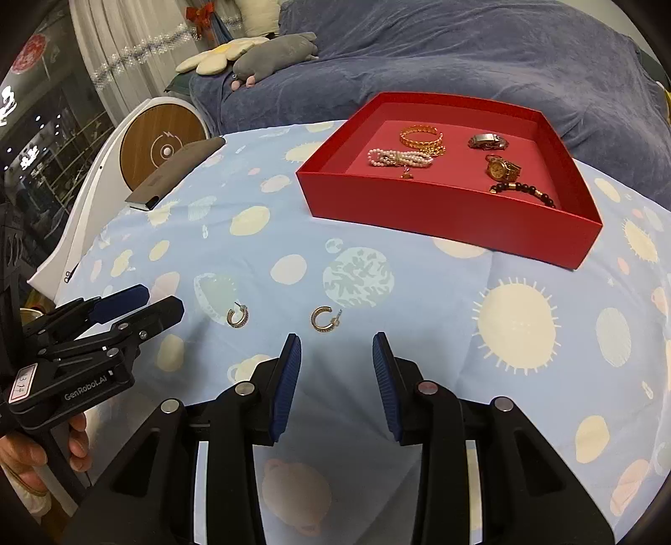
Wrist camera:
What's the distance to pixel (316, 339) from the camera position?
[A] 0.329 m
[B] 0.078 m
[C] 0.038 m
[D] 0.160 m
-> D
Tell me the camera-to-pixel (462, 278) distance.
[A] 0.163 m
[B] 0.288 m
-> A
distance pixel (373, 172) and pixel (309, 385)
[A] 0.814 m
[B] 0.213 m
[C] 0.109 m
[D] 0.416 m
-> B
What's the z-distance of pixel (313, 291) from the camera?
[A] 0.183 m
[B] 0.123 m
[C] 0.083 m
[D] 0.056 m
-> A
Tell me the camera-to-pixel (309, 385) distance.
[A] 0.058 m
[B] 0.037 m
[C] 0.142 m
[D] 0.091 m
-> C
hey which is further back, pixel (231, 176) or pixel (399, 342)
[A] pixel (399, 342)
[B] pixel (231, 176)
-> B
